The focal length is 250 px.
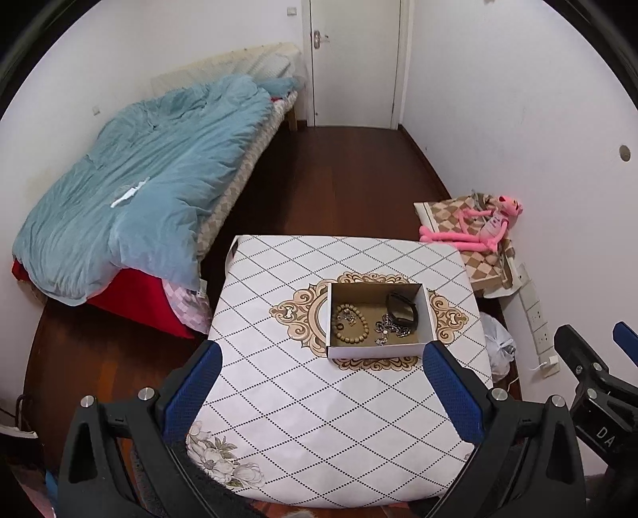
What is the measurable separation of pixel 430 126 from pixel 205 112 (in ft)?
5.037

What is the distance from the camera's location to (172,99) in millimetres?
1268

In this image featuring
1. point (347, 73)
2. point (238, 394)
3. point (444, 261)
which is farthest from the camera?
point (347, 73)

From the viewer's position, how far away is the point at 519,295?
0.718 m

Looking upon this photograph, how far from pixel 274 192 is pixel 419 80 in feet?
5.012

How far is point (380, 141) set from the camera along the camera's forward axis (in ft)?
6.435

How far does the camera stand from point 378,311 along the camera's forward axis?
1.536ft

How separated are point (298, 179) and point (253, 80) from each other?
82.9 cm

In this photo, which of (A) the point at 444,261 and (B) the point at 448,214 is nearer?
(A) the point at 444,261

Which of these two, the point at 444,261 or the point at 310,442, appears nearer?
the point at 310,442

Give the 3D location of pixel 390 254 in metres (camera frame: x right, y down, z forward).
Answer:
(0.164, -0.038, 0.559)

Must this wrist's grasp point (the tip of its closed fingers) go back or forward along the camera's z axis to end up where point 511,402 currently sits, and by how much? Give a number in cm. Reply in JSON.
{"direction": "back", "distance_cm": 7.4}

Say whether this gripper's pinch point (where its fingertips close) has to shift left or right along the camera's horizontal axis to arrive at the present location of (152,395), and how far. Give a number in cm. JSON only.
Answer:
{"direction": "left", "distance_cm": 5.9}

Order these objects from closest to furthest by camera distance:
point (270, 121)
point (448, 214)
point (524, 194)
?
point (524, 194)
point (448, 214)
point (270, 121)

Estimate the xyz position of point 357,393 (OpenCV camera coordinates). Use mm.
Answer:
(62, 209, 376)

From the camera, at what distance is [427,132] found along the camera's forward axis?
59.67 inches

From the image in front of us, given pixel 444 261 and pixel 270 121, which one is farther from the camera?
pixel 270 121

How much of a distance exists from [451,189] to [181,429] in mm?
1592

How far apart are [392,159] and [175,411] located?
6.605 feet

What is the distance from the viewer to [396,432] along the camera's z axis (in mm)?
329

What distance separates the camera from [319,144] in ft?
6.229

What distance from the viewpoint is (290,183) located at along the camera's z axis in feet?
4.983

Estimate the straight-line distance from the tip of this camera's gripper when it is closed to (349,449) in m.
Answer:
0.317

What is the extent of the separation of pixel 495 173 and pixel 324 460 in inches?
46.71

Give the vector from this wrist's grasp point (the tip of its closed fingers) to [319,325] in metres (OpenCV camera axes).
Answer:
(-0.002, 0.069, 0.326)

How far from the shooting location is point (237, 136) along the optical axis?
0.795m

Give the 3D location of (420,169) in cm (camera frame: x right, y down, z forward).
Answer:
(76.5, -78.2, 166.8)
